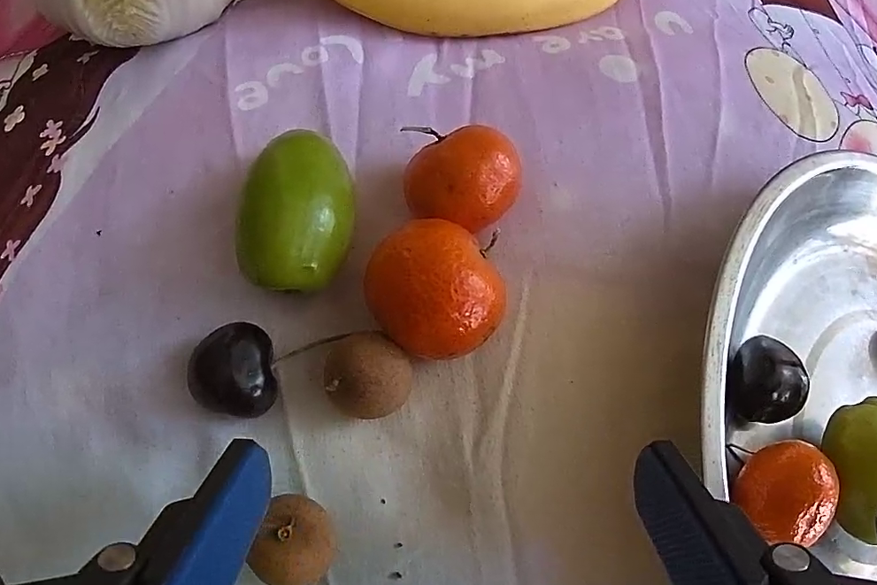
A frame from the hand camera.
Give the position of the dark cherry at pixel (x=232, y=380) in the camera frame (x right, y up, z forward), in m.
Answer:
[-0.060, -0.021, 0.140]
